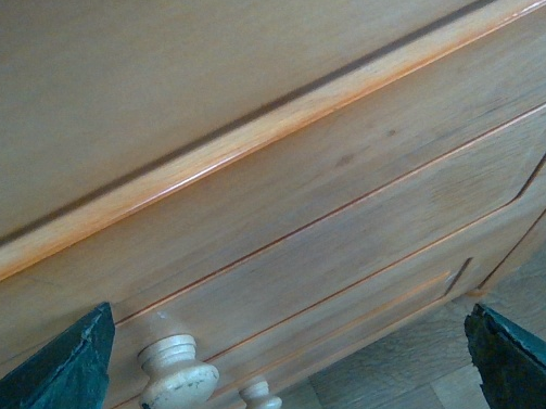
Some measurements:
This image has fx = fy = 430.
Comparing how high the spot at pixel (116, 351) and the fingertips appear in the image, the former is lower.
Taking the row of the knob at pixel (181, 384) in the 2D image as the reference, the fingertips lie above it.
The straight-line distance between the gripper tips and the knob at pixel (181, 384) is 44 millimetres.
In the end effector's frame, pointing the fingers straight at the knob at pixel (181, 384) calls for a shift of 26 millimetres left and 35 millimetres down.
